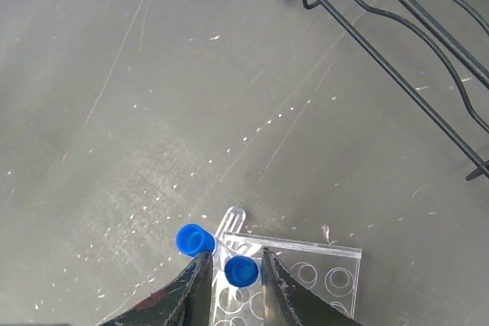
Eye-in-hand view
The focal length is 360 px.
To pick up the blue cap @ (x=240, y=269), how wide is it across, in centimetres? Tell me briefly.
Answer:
Probably around 1.4cm.
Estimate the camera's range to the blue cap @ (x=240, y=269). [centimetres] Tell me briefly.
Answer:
Maybe 14.8cm.
